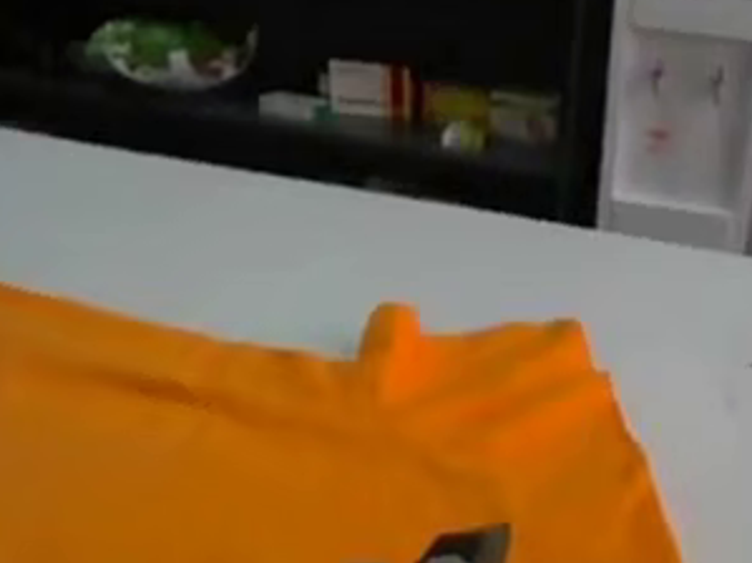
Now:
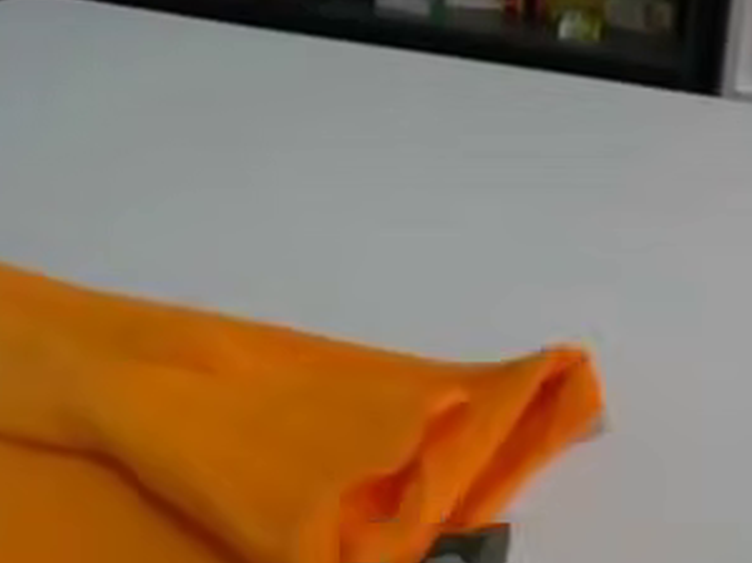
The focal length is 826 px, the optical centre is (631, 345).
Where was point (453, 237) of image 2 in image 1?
hidden
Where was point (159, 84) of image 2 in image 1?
out of view
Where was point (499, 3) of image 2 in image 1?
[385, 111]
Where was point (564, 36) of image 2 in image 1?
[447, 144]
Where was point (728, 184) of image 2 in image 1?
[517, 307]
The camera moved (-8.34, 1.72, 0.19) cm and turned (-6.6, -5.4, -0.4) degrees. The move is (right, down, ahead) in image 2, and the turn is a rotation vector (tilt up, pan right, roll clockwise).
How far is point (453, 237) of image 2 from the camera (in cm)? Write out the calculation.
In image 1: hidden, so can't triangulate
Estimated depth ≈ 45.8 cm
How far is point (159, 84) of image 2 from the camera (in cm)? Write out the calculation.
In image 1: out of view, so can't triangulate
Estimated depth ≈ 60.6 cm
